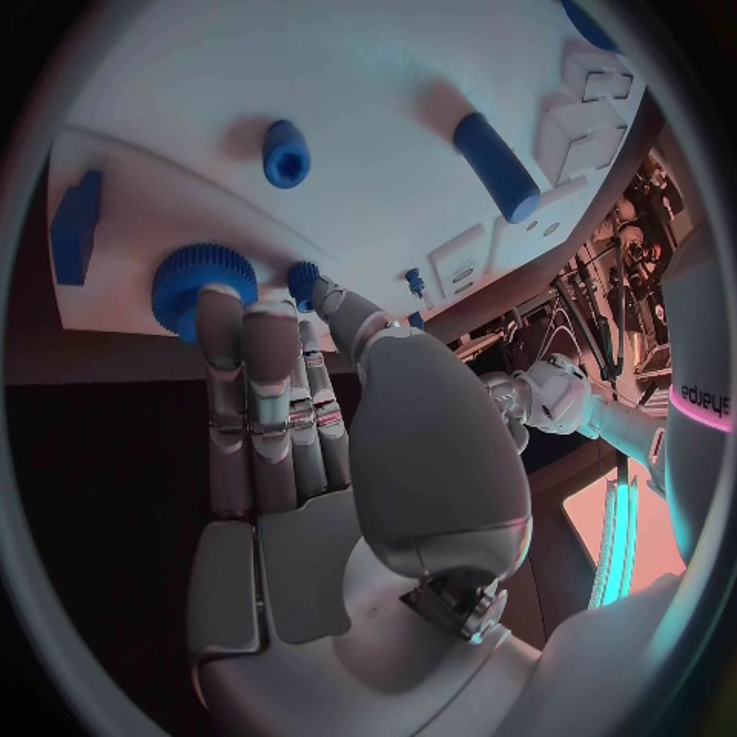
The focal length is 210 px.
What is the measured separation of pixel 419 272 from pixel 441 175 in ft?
0.305

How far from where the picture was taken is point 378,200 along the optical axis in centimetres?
9.6

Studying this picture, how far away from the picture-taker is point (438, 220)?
125mm

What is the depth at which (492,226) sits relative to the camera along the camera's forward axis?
0.479ft

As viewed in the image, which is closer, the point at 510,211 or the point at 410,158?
the point at 510,211

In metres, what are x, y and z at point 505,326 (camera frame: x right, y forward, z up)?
(1.072, 1.323, 0.251)

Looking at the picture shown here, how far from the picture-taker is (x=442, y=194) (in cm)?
10.4

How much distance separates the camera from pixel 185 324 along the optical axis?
0.086 meters

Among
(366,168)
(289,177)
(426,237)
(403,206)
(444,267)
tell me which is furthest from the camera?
(444,267)

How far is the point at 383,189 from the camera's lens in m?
0.091

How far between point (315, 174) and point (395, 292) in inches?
5.53

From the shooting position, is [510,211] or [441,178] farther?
[441,178]

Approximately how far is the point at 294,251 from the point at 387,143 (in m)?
0.067

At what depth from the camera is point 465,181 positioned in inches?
3.87

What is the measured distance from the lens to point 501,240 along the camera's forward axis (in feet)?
0.509

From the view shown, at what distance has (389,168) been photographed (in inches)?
3.17

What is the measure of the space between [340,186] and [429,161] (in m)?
0.047

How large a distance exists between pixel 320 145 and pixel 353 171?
2.0 cm

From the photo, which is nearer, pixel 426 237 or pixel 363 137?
pixel 363 137

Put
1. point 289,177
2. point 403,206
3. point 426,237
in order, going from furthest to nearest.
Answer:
1. point 426,237
2. point 403,206
3. point 289,177

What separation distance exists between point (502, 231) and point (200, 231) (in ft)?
0.702

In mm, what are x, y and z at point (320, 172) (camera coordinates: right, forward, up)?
(-18, 72, 66)

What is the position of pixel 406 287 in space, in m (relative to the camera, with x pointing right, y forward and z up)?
(0.044, 0.201, 0.065)
